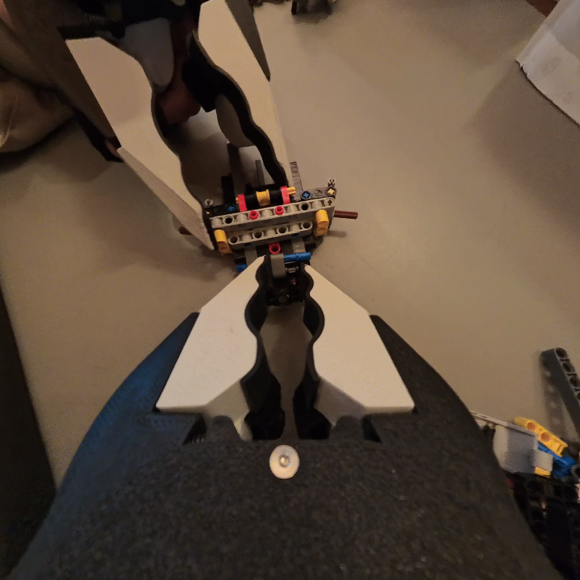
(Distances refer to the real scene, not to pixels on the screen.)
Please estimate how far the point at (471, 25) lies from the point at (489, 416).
About 32.6 cm.
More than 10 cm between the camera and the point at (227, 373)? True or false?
False.
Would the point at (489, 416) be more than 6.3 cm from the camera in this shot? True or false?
True.
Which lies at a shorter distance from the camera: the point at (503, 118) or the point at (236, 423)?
The point at (236, 423).
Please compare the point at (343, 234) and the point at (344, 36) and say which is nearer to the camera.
The point at (343, 234).
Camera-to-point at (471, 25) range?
About 22.6 cm.
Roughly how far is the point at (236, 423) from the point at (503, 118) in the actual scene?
About 28.6 cm.
